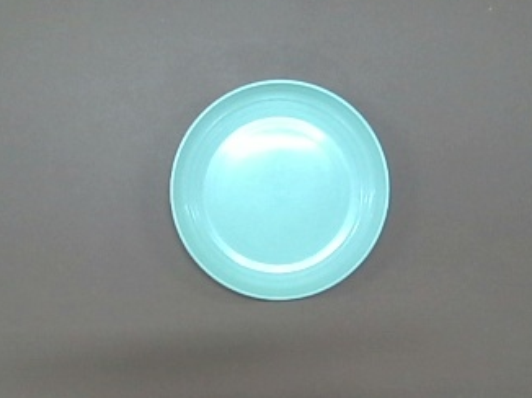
The green plate has a width of 0.196 meters.
In camera coordinates, the green plate has a depth of 0.588 meters.
